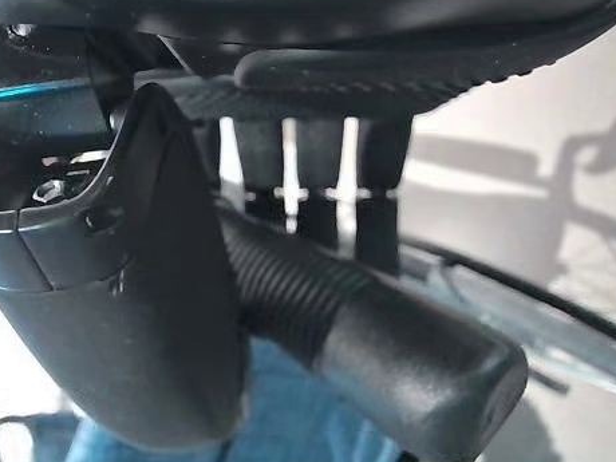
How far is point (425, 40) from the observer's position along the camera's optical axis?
0.195 feet

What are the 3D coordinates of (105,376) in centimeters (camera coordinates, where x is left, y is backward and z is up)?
(3.4, -6.3, -2.4)

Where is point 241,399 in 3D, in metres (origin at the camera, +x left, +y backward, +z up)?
(0.014, -0.082, -0.035)

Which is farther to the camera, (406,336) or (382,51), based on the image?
(406,336)

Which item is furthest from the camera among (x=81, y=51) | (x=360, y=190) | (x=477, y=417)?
(x=360, y=190)

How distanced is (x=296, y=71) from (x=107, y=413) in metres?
0.065

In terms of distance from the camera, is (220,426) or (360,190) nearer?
(220,426)

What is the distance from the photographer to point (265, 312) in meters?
0.093

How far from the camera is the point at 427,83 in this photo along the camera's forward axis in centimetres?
6.9

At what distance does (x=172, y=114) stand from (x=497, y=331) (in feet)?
0.246

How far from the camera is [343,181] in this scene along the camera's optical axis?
5.12 inches

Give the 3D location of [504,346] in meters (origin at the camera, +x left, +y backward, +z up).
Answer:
(-0.037, -0.081, -0.022)

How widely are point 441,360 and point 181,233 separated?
5.3 cm

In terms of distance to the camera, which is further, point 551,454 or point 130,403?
point 551,454

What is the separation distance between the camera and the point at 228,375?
7.6 centimetres

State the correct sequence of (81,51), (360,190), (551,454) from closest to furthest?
(81,51), (360,190), (551,454)

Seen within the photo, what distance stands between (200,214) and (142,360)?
0.026 m

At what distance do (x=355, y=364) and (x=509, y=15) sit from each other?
63mm

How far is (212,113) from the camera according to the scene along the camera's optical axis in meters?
0.085

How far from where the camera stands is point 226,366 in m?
0.076

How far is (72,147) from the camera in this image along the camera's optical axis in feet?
0.183

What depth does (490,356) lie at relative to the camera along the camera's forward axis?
0.077 metres
